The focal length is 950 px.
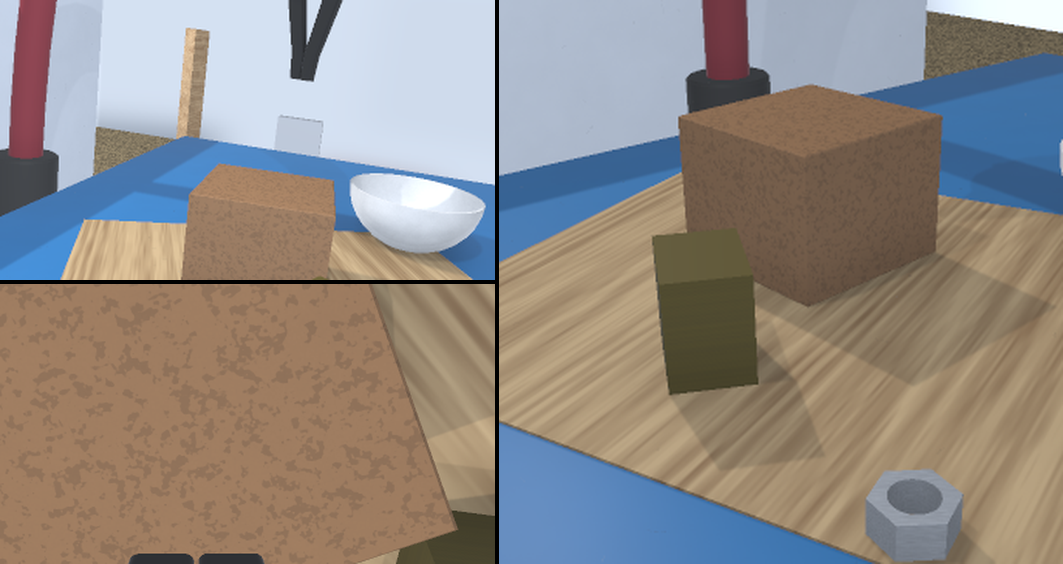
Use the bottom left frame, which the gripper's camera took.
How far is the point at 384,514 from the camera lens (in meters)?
0.245

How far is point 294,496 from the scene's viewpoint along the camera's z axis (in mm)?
242

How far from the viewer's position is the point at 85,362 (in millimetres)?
225

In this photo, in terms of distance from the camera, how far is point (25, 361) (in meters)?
0.225

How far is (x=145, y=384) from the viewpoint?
22.8cm

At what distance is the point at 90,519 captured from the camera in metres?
0.243

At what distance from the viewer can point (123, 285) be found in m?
0.218

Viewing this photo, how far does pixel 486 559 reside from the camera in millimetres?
320
